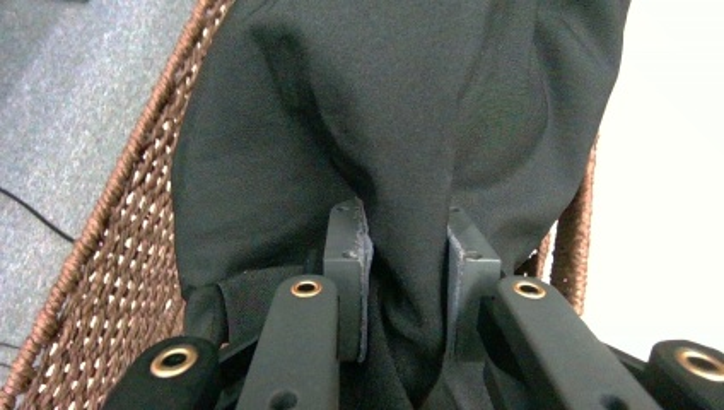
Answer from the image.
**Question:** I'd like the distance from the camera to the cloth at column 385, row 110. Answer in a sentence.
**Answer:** The camera is separated from the cloth at column 385, row 110 by 7.8 centimeters.

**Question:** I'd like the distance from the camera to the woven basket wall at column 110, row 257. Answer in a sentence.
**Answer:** The camera is separated from the woven basket wall at column 110, row 257 by 22.5 centimeters.

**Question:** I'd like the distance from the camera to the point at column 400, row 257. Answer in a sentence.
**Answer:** The camera is separated from the point at column 400, row 257 by 8.1 centimeters.

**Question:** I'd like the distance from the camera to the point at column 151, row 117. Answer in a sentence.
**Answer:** The camera is separated from the point at column 151, row 117 by 23.2 centimeters.

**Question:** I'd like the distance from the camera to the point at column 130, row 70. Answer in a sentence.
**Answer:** The camera is separated from the point at column 130, row 70 by 122.3 centimeters.

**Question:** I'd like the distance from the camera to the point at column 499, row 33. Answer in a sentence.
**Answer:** The camera is separated from the point at column 499, row 33 by 9.5 centimeters.

